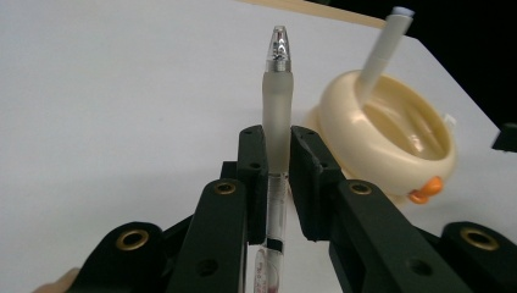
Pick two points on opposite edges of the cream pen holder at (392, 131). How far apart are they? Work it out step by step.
Real size ≈ 9.3 cm
Edges: (322, 95), (446, 178)
Size in pixels = √((446 − 322)² + (178 − 95)²) = 149 px
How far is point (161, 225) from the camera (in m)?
0.181
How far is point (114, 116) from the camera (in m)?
0.215
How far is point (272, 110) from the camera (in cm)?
8.6
